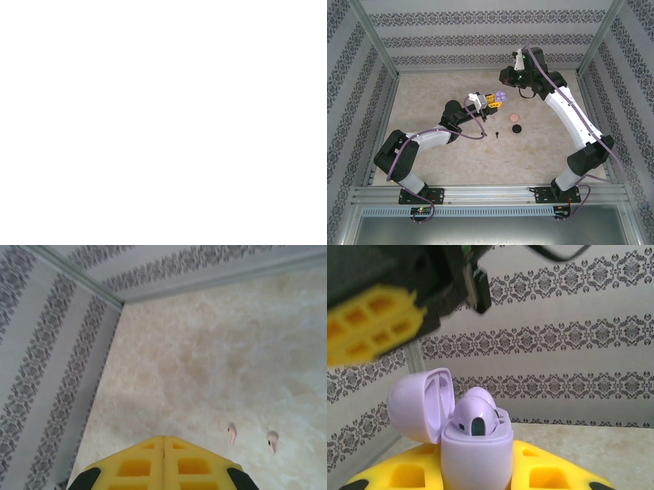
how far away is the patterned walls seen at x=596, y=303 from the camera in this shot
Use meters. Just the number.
0.577
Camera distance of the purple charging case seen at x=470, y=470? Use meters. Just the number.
0.062
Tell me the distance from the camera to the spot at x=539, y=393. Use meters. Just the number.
0.697
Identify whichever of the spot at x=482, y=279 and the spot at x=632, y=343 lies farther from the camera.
spot at x=632, y=343
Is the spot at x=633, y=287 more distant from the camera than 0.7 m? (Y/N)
N
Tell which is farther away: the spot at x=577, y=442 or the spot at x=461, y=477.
spot at x=577, y=442
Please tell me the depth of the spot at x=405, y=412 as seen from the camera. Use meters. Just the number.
0.068
